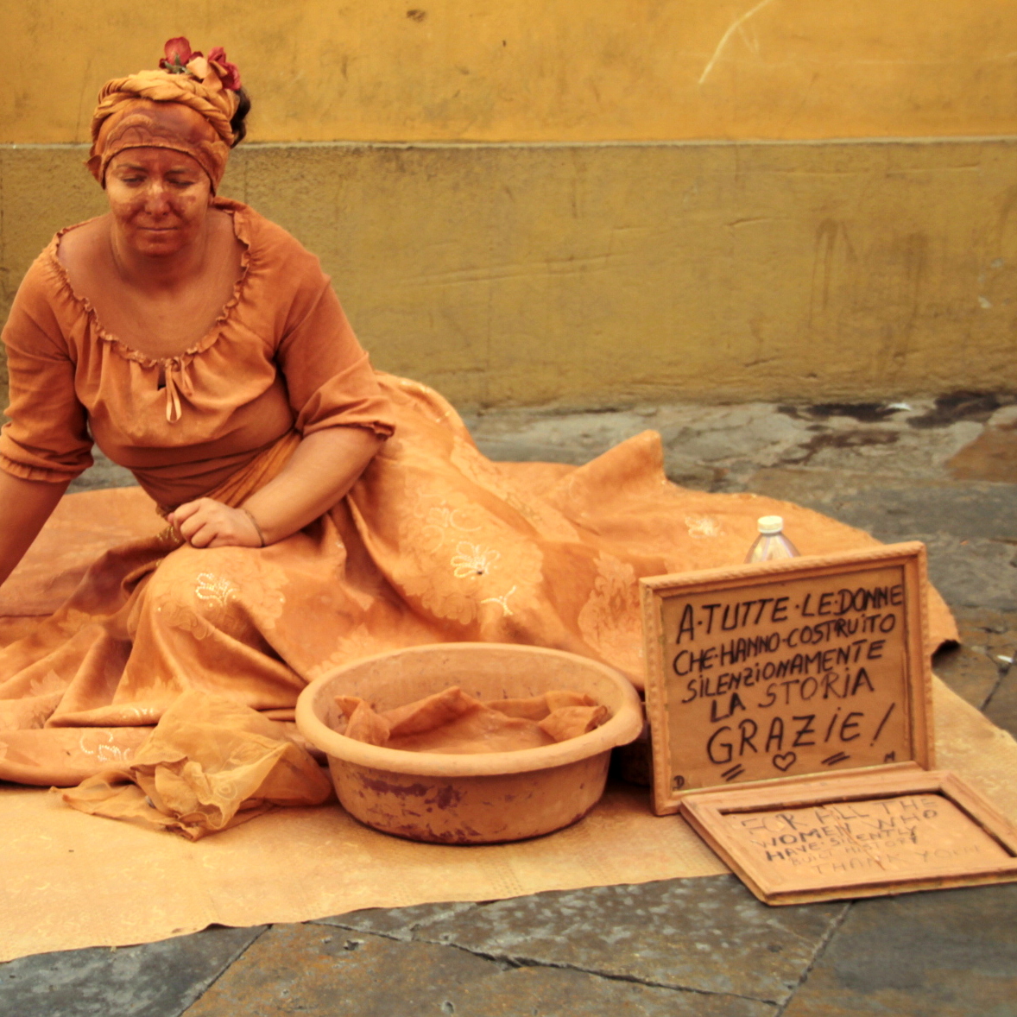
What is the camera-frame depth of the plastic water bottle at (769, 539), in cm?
269.3
